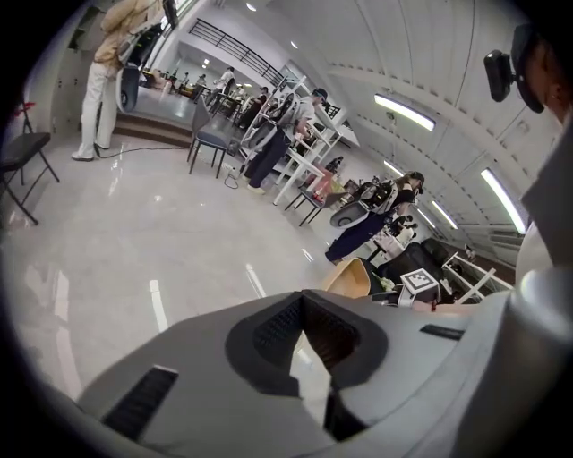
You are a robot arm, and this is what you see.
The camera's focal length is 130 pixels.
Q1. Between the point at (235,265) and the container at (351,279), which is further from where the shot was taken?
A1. The point at (235,265).

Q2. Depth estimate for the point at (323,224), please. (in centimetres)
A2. 251.1 centimetres.

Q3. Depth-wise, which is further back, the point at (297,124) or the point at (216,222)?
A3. The point at (297,124).

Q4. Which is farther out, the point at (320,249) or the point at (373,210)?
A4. The point at (320,249).

